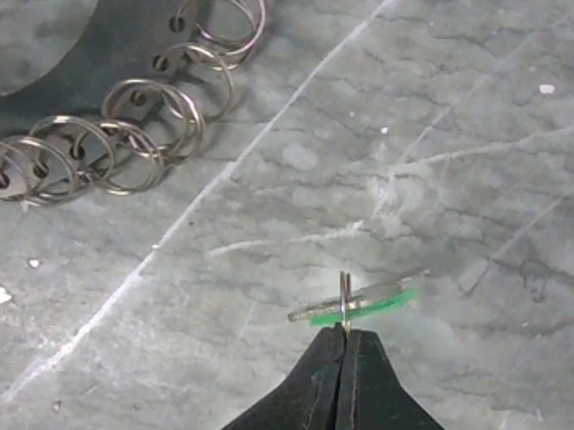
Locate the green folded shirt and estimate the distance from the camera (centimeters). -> This image doesn't seem to have a green folded shirt in it.
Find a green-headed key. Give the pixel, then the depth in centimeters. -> [358, 304], 21cm
